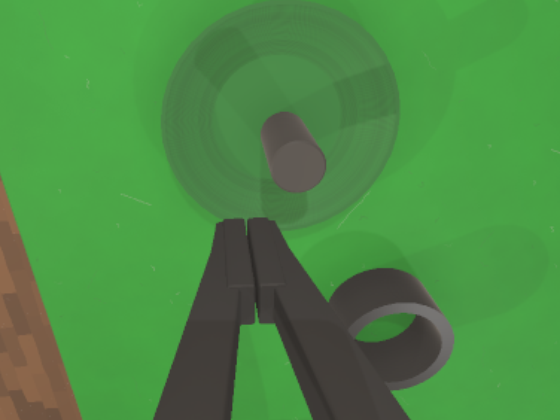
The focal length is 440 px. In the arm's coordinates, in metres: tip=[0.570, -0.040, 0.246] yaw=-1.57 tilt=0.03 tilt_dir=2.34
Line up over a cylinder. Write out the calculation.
Cylinder: at (292, 152)
Going straight down, the gripper lands at: (232, 109)
Error right in the image ≈ 0.035 m
Error up in the image ≈ -0.010 m
Image right, in the arm's axes = (cos(yaw), sin(yaw)) = (cos(-1.57), sin(-1.57)) = (0.001, -1.000)
Image up, in the arm's axes = (-sin(yaw), cos(yaw)) = (1.000, 0.001)
Move = error right × image right + error up × image up = 0.035 × (0.001, -1.000) + (-0.010) × (1.000, 0.001) = (-0.010, -0.035) m
Target = tip + move = (0.570, -0.040) + (-0.010, -0.035) = (0.560, -0.075) m
Distance to move = √((-0.010)² + (-0.035)²) = 0.036 m
Lined up to begin with (within 0.02 m)? 0.036 ≥ 0.02, so no
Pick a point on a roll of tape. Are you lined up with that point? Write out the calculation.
Roll of tape: at (411, 344)
Going straight down, the gripper lands at: (232, 109)
Error right in the image ≈ 0.161 m
Error up in the image ≈ -0.223 m
Image right, in the arm's axes = (cos(yaw), sin(yaw)) = (cos(-1.57), sin(-1.57)) = (0.001, -1.000)
Image up, in the arm's axes = (-sin(yaw), cos(yaw)) = (1.000, 0.001)
Move = error right × image right + error up × image up = 0.161 × (0.001, -1.000) + (-0.223) × (1.000, 0.001) = (-0.223, -0.161) m
Target = tip + move = (0.570, -0.040) + (-0.223, -0.161) = (0.347, -0.201) m
Distance to move = √((-0.223)² + (-0.161)²) = 0.275 m
Lined up (within 0.02 m)? 0.275 ≥ 0.02, so no
